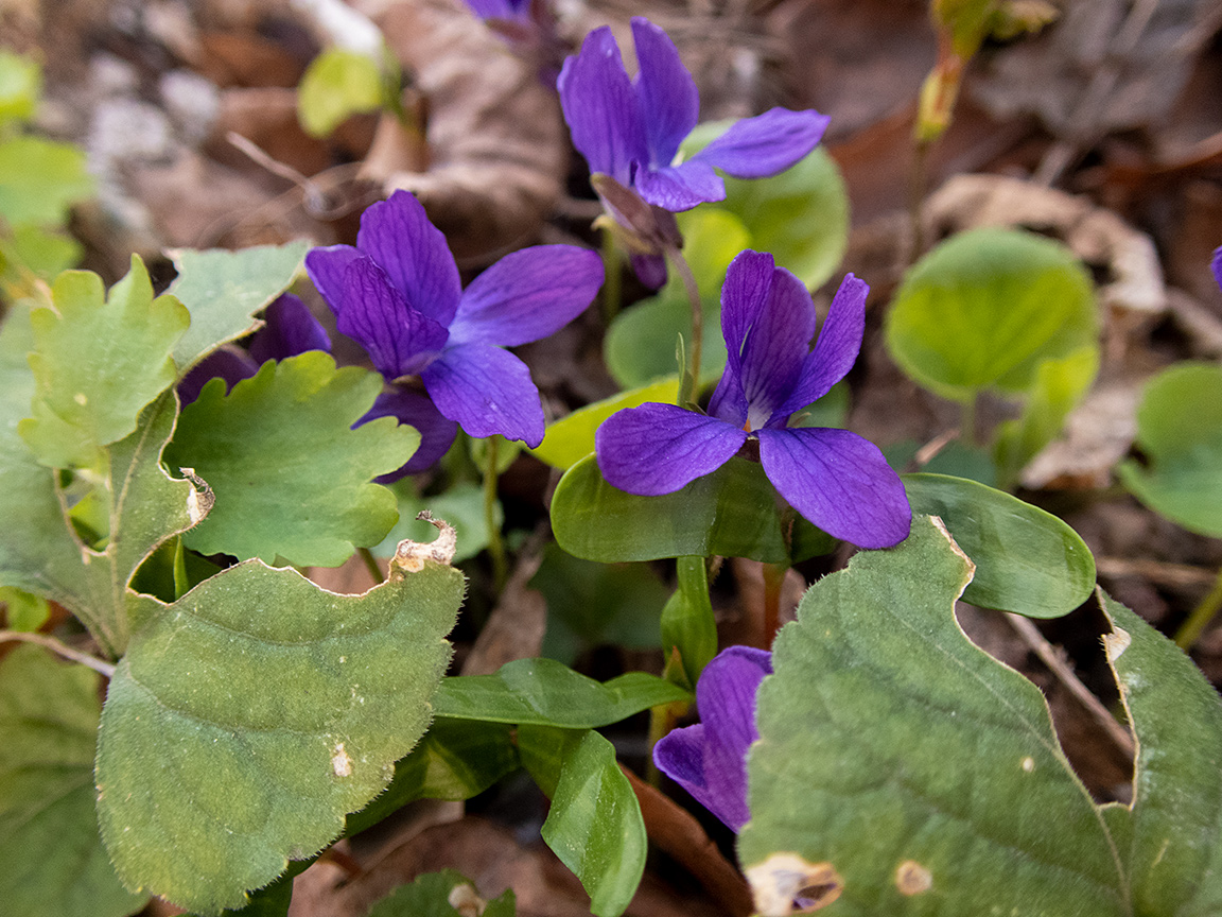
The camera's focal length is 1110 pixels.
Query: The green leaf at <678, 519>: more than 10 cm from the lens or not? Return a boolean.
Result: false
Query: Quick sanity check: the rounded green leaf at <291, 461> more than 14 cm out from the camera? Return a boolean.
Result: false
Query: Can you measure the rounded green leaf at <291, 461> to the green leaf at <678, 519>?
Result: 2.7 cm
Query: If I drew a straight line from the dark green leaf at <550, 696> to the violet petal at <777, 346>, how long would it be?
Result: 2.6 cm
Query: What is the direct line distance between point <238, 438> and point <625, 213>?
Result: 3.2 cm
